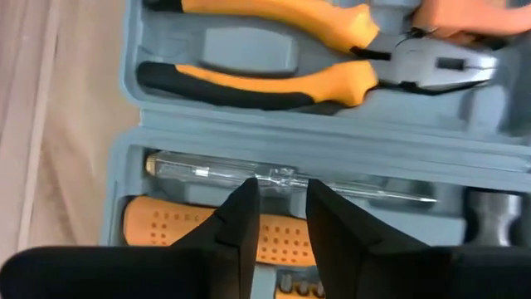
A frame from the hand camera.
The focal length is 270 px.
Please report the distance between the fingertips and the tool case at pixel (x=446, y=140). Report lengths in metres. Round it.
Looks like 0.07 metres.
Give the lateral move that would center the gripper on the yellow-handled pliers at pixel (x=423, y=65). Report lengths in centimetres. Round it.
Roughly 6 centimetres right for the yellow-handled pliers at pixel (x=423, y=65).
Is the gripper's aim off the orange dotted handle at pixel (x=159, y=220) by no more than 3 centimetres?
No.
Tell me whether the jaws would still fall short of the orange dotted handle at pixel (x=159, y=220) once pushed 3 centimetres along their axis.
No.
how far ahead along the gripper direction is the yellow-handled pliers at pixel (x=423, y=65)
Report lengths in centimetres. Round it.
3 centimetres or so.
